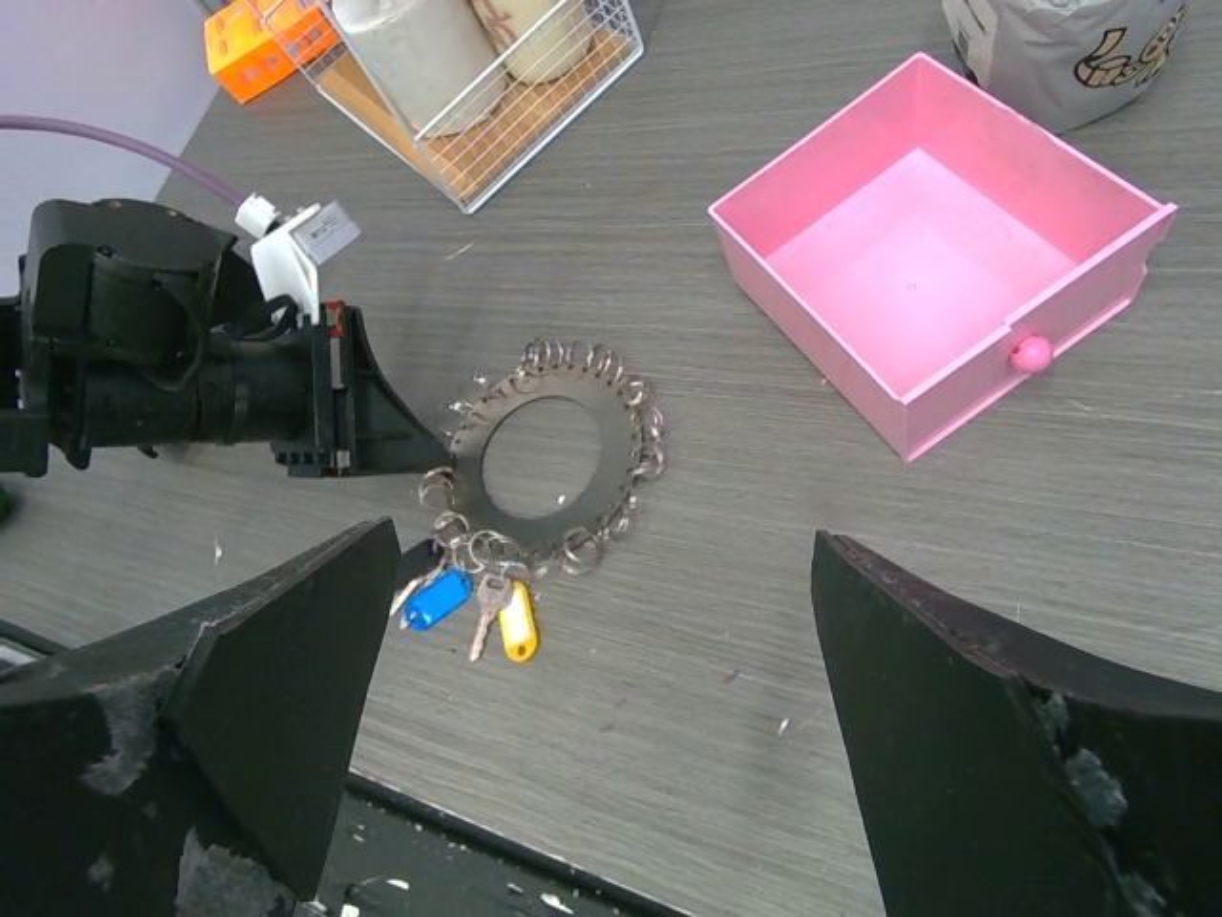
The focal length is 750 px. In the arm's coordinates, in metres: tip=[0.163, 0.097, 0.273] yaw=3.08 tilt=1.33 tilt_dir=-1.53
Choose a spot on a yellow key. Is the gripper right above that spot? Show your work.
Yellow key: pixel (520, 635)
Where the gripper would land: (802, 703)
Gap right in the image ≈ -0.155 m
Gap up in the image ≈ 0.043 m
Image right, in the arm's axes = (cos(yaw), sin(yaw)) = (cos(3.08), sin(3.08)) = (-0.998, 0.062)
Image up, in the arm's axes = (-sin(yaw), cos(yaw)) = (-0.062, -0.998)
Move = gap right × image right + gap up × image up = -0.155 × (-0.998, 0.062) + 0.043 × (-0.062, -0.998) = (0.152, -0.053) m
New position = tip + move = (0.163, 0.097) + (0.152, -0.053) = (0.315, 0.044) m
Distance to move = √(0.152² + (-0.053)²) = 0.161 m
Lined up (within 0.02 m)? 0.161 ≥ 0.02, so no
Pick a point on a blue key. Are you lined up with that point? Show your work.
Blue key: pixel (447, 593)
Where the gripper would land: (802, 703)
Gap right in the image ≈ -0.209 m
Gap up in the image ≈ 0.072 m
Image right, in the arm's axes = (cos(yaw), sin(yaw)) = (cos(3.08), sin(3.08)) = (-0.998, 0.062)
Image up, in the arm's axes = (-sin(yaw), cos(yaw)) = (-0.062, -0.998)
Move = gap right × image right + gap up × image up = -0.209 × (-0.998, 0.062) + 0.072 × (-0.062, -0.998) = (0.204, -0.085) m
New position = tip + move = (0.163, 0.097) + (0.204, -0.085) = (0.367, 0.012) m
Distance to move = √(0.204² + (-0.085)²) = 0.221 m
Lined up (within 0.02 m)? 0.221 ≥ 0.02, so no
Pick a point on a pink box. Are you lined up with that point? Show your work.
Pink box: pixel (936, 247)
Where the gripper would land: (802, 703)
Gap right in the image ≈ 0.104 m
Gap up in the image ≈ 0.255 m
Image right, in the arm's axes = (cos(yaw), sin(yaw)) = (cos(3.08), sin(3.08)) = (-0.998, 0.062)
Image up, in the arm's axes = (-sin(yaw), cos(yaw)) = (-0.062, -0.998)
Move = gap right × image right + gap up × image up = 0.104 × (-0.998, 0.062) + 0.255 × (-0.062, -0.998) = (-0.120, -0.248) m
New position = tip + move = (0.163, 0.097) + (-0.120, -0.248) = (0.043, -0.151) m
Distance to move = √((-0.120)² + (-0.248)²) = 0.276 m
Lined up (within 0.02 m)? 0.276 ≥ 0.02, so no
